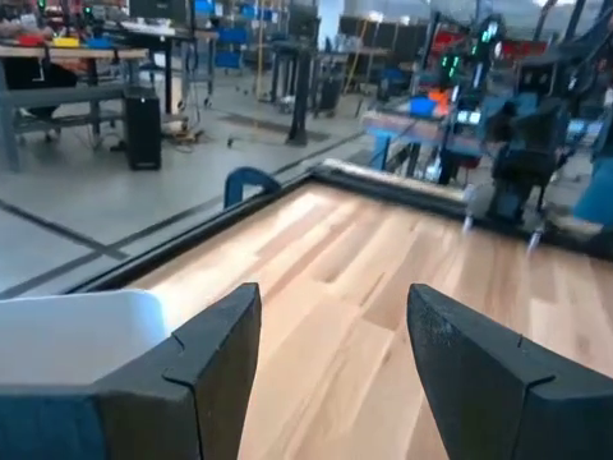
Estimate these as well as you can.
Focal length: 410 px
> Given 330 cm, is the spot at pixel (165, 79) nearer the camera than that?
no
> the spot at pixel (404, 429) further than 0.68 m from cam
no
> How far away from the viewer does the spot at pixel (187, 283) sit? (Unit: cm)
46.9 cm
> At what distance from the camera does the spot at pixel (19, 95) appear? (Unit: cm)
289.6 cm
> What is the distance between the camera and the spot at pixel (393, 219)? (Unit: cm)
71.5 cm
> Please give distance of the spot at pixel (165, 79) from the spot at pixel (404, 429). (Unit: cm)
490.9 cm
